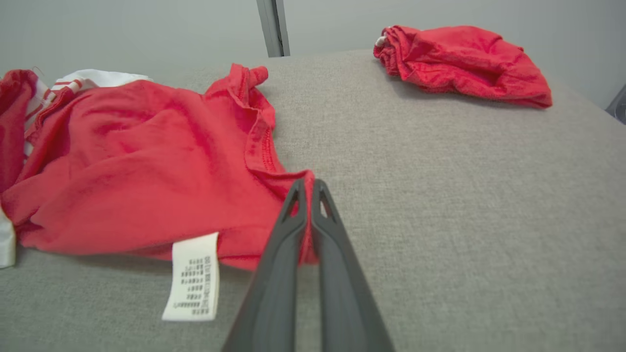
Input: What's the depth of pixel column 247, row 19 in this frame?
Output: Approx. 60.1 centimeters.
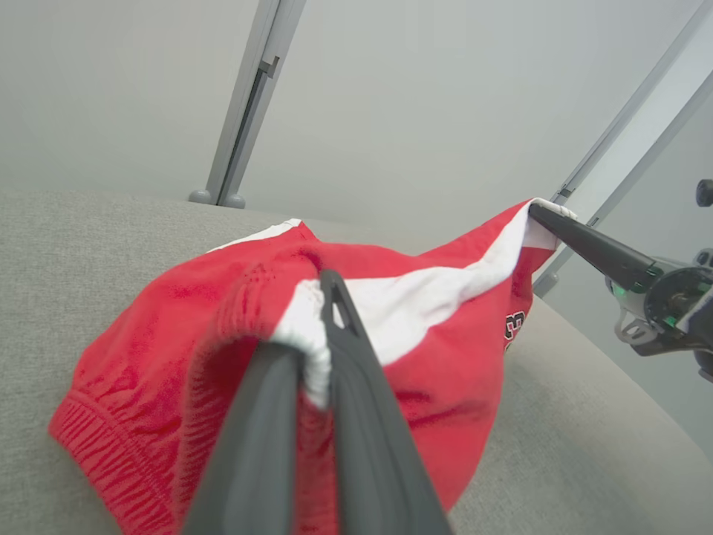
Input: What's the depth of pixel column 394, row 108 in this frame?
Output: Approx. 73.5 centimeters.
